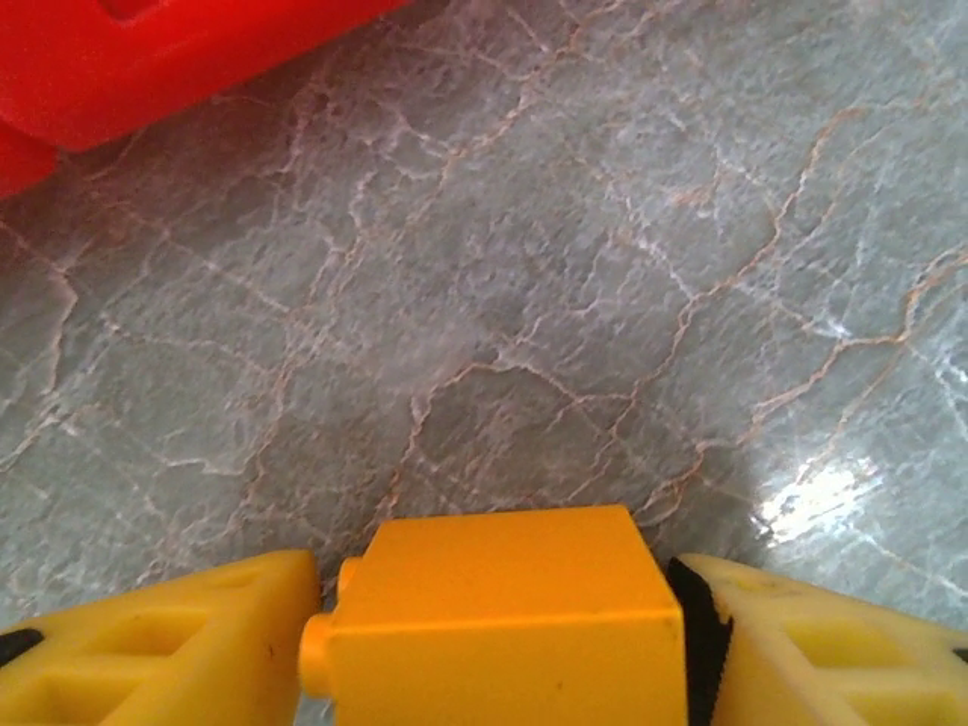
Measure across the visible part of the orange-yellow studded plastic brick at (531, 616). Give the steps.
Physical span ≈ 4.1 cm
Edges: (318, 616), (681, 616)
Span in pixels = 681 − 318 = 363 px
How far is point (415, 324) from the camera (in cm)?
9.1
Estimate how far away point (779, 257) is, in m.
0.087
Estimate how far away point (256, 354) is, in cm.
9.2
